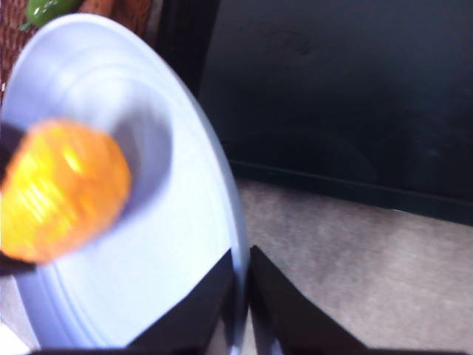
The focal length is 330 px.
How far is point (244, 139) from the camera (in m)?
0.225
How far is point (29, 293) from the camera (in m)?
0.200
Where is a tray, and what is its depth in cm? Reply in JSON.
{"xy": [332, 95], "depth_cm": 19.3}
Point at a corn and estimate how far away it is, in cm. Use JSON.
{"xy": [63, 192], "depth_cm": 14.6}
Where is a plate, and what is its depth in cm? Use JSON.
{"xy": [170, 222], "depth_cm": 15.1}
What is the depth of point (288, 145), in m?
0.207
